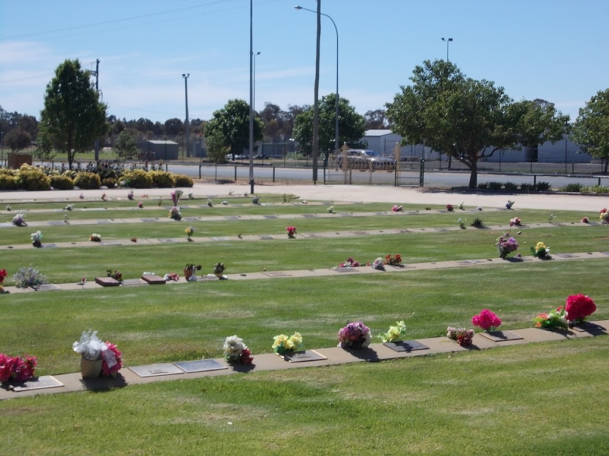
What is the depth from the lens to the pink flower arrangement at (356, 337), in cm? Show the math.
Opposite edges: (337, 335), (371, 335)
Actual span across the view ~ 35.2 cm
Span in pixels = 371 - 337 = 34 px
Focal length ~ 770 px
Depth = focal length * actual span / span in pixels = 770 * 35.2 / 34 = 797.2 cm
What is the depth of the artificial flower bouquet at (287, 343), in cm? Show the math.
Opposite edges: (271, 346), (301, 346)
Actual span across the view ~ 30.7 cm
Span in pixels = 301 - 271 = 30 px
Depth = focal length * actual span / span in pixels = 770 * 30.7 / 30 = 788.0 cm
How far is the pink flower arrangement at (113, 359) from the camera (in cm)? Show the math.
Opposite edges: (112, 343), (111, 377)
Actual span across the view ~ 30.2 cm
Span in pixels = sqrt((112 - 111)**2 + (377 - 343)**2) = 34 px
Depth = focal length * actual span / span in pixels = 770 * 30.2 / 34 = 683.9 cm
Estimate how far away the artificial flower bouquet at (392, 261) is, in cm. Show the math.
Opposite edges: (384, 260), (402, 260)
Actual span across the view ~ 33.5 cm
Span in pixels = 402 - 384 = 18 px
Depth = focal length * actual span / span in pixels = 770 * 33.5 / 18 = 1433.1 cm
